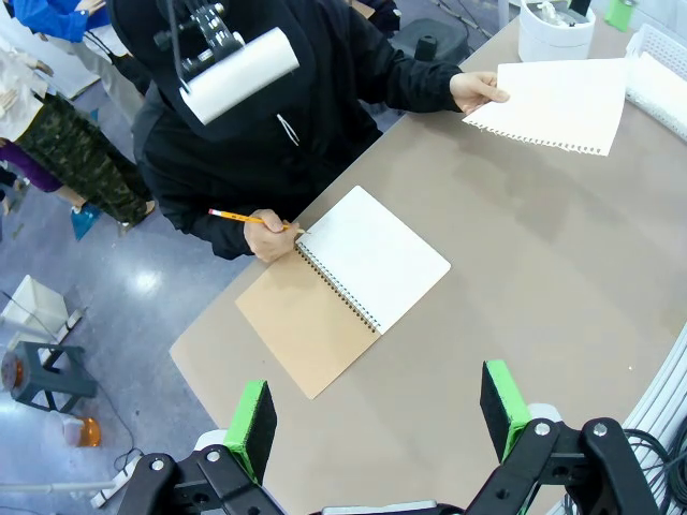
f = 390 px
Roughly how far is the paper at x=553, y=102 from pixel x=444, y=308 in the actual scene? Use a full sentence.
The 3D distance between the paper at x=553, y=102 and pixel x=444, y=308 comes to 12.4 inches.
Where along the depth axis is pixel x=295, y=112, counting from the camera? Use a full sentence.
Pixel x=295, y=112 lies at roughly 22.8 inches from the camera.
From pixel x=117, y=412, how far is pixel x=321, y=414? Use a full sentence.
Measured point to point, pixel x=117, y=412 and pixel x=321, y=414 are 61.9 inches apart.
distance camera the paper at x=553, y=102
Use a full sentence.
In this image, the depth of the paper at x=553, y=102 is roughly 16.0 inches.
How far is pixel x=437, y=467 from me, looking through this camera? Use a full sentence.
Pixel x=437, y=467 appears at a camera distance of 18.1 inches.
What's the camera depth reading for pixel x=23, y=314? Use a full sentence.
Along the camera's viewing axis, pixel x=23, y=314 is 61.8 inches out.
